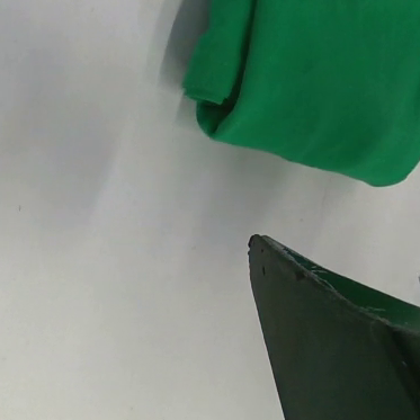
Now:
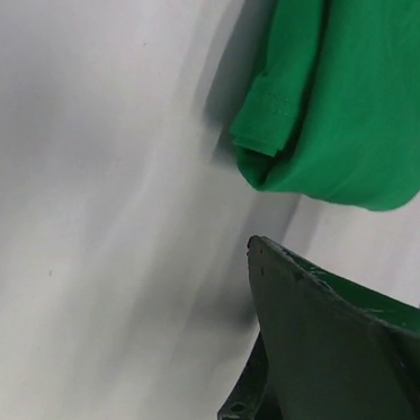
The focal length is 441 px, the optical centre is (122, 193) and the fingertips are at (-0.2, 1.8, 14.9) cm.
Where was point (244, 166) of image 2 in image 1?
[202, 118]
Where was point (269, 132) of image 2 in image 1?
[212, 81]
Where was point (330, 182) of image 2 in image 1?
[297, 138]
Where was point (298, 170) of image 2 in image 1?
[245, 117]
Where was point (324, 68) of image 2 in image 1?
[258, 21]
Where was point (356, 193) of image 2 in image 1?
[334, 153]
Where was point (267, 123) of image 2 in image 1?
[209, 72]
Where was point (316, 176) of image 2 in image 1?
[271, 126]
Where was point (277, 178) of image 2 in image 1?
[226, 126]
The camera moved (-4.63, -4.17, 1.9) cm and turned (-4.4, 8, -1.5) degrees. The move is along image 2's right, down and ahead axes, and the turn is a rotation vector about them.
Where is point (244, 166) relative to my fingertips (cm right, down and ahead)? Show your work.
Same point in image 1: (202, 118)
Lens distortion: small
Corrected for the turn = (202, 118) rotated by (4.4, -8, 1.5) degrees = (143, 85)
Parallax in x = 143 - 244 = -101 px
Pixels from centre = 143 - 122 = 21 px
Depth = (focal length * move right - pixels from centre * move ahead) / parallax = (441 * (-4.63) - 21 * 1.9) / (-101) = (-2041.83 - 39.9) / (-101) = -2081.73 / (-101) = 20.6 cm
Right of the camera = (x - centre x) * depth / focal length = (244 - 122) * 20.6 / 441 = 5.7 cm
Down from the camera = (y - centre y) * depth / focal length = (166 - 193) * 20.6 / 441 = -1.3 cm
From the fingertips = (right, down, depth) - fingertips = (5.7, -1.3, 20.6) - (-0.2, 1.8, 14.9) = (5.9, -3.1, 5.7) cm
Between the fingers? no
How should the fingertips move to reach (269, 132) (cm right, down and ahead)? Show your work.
Same point in image 1: (212, 81)
Lens distortion: small
Corrected for the turn = (212, 81) rotated by (4.4, -8, 1.5) degrees = (154, 48)
Parallax in x = 154 - 269 = -115 px
Pixels from centre = 154 - 122 = 32 px
Depth = (focal length * move right - pixels from centre * move ahead) / parallax = (441 * (-4.63) - 32 * 1.9) / (-115) = (-2041.83 - 60.8) / (-115) = -2102.63 / (-115) = 18.3 cm
Right of the camera = (x - centre x) * depth / focal length = (269 - 122) * 18.3 / 441 = 6.1 cm
Down from the camera = (y - centre y) * depth / focal length = (132 - 193) * 18.3 / 441 = -2.5 cm
From the fingertips = (right, down, depth) - fingertips = (6.1, -2.5, 18.3) - (-0.2, 1.8, 14.9) = (6.3, -4.3, 3.4) cm
Between the fingers? no
